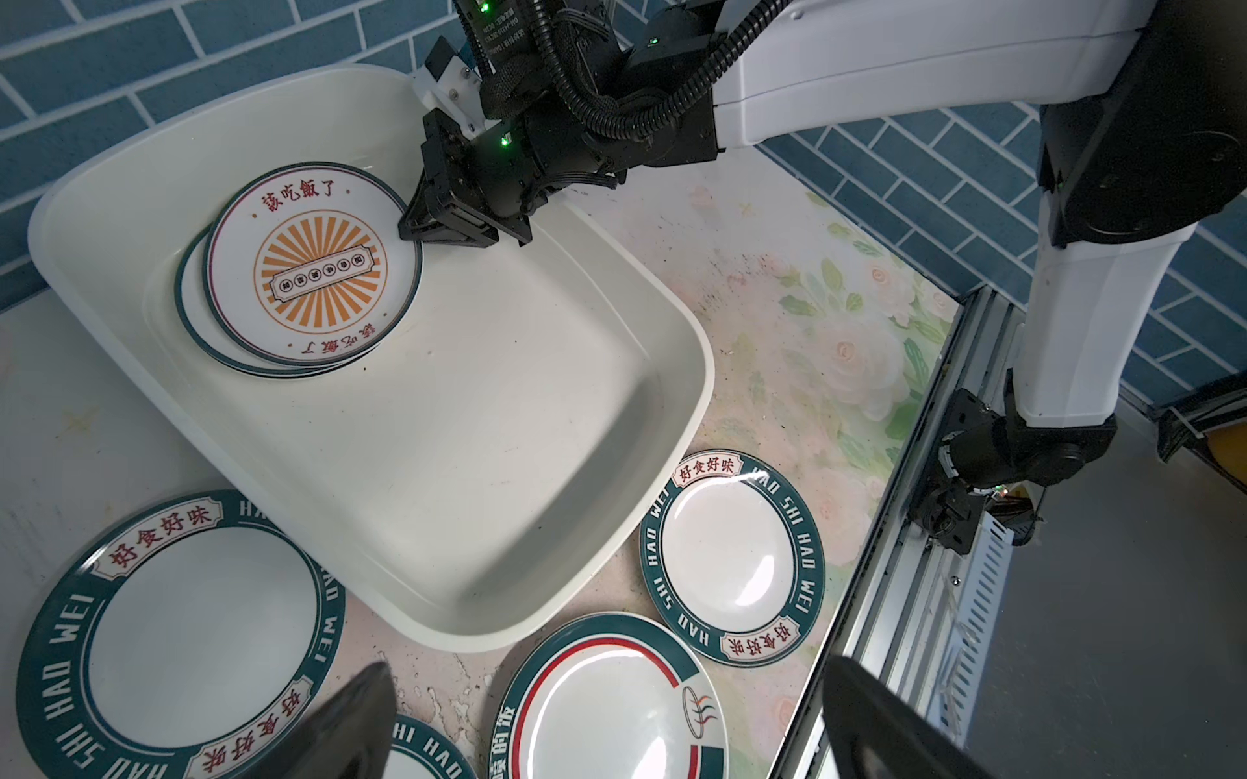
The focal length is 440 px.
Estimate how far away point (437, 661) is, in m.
0.34
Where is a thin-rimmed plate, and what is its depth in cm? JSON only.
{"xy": [608, 704], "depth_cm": 34.9}
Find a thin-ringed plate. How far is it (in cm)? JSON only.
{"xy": [309, 263], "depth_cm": 40.4}
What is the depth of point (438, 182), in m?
0.32
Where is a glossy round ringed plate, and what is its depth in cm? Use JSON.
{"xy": [729, 533], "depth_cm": 42.4}
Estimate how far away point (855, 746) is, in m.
0.08
